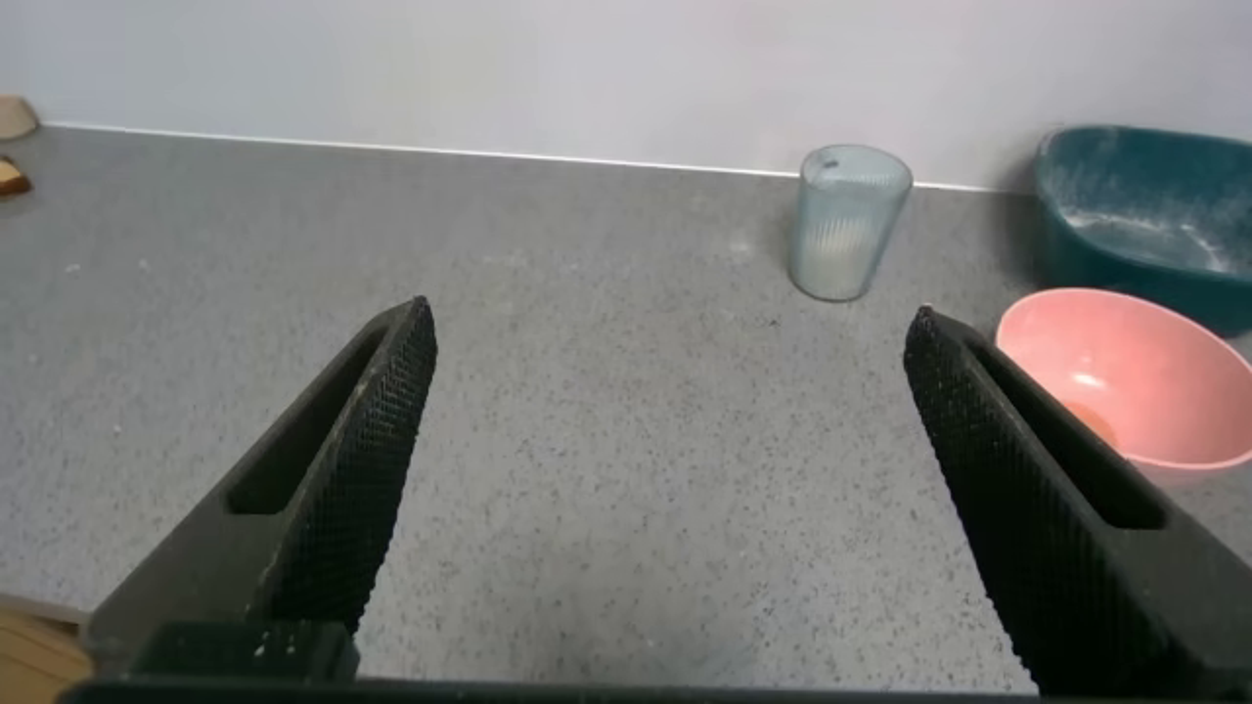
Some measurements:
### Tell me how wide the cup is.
7.8 centimetres

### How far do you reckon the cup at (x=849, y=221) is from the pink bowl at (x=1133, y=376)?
22.0 centimetres

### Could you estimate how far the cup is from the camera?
49.0 centimetres

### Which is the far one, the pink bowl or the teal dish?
The teal dish

